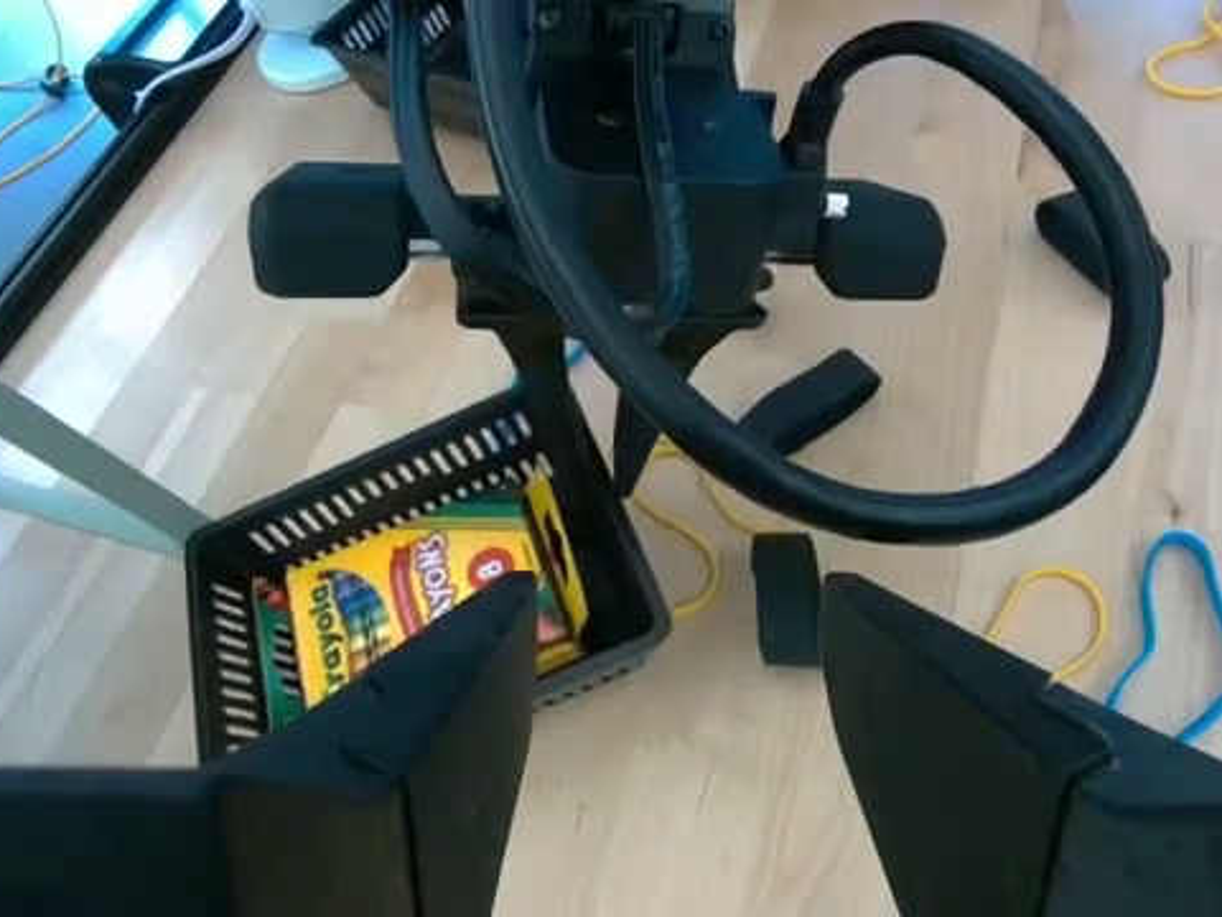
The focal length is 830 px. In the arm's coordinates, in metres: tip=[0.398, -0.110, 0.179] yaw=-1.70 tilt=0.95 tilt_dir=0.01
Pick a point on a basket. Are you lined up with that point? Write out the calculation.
Basket: at (416, 599)
Going straight down, the gripper lands at: (750, 845)
Gap right in the image ≈ -0.113 m
Gap up in the image ≈ 0.083 m
Image right, in the arm's axes = (cos(yaw), sin(yaw)) = (cos(-1.70), sin(-1.70)) = (-0.129, -0.992)
Image up, in the arm's axes = (-sin(yaw), cos(yaw)) = (0.992, -0.129)
Move = gap right × image right + gap up × image up = -0.113 × (-0.129, -0.992) + 0.083 × (0.992, -0.129) = (0.097, 0.101) m
Target = tip + move = (0.398, -0.110) + (0.097, 0.101) = (0.495, -0.009) m
Distance to move = √(0.097² + 0.101²) = 0.140 m
Lined up (within 0.02 m)? 0.140 ≥ 0.02, so no
